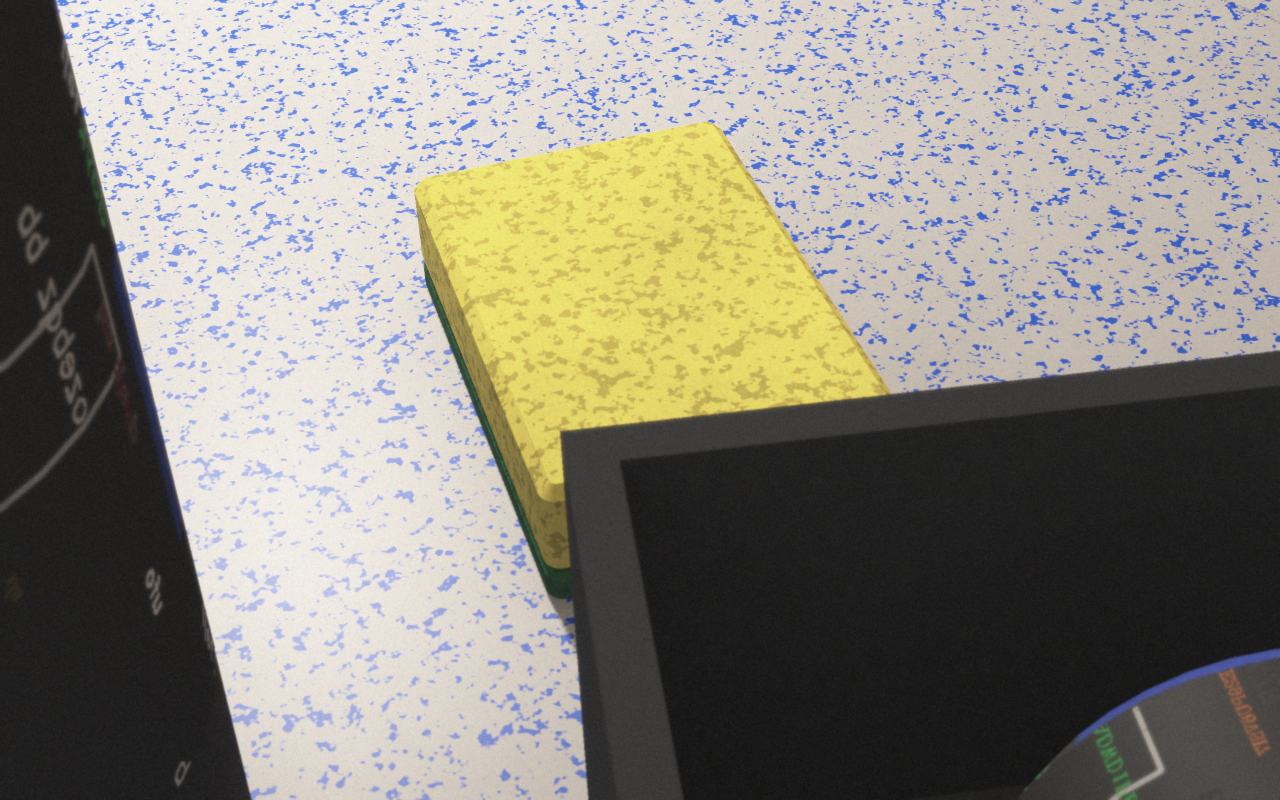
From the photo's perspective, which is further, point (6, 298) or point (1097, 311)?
point (1097, 311)

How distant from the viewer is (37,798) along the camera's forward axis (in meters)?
0.227

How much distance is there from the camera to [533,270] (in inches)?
14.08

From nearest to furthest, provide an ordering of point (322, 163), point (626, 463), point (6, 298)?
point (6, 298)
point (626, 463)
point (322, 163)

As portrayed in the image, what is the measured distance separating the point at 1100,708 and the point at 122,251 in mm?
222

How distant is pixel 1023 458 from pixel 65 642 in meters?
0.116

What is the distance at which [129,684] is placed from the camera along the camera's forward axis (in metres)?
0.235

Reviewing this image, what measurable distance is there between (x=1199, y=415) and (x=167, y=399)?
0.198 m

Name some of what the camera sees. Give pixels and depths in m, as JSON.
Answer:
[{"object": "sponge", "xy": [622, 304], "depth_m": 0.349}]

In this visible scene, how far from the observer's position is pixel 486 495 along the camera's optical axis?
0.350m

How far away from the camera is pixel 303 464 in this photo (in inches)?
14.07

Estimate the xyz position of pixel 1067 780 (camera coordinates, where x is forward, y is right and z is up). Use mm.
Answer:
(223, 47, -42)

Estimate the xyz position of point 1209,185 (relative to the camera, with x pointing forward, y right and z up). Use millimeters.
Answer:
(414, 116, 44)

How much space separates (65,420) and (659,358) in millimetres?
142

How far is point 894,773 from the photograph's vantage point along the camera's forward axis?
0.947ft

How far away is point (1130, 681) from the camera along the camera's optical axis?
283 millimetres

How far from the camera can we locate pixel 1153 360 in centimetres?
37.2

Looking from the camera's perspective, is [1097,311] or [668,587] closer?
[668,587]
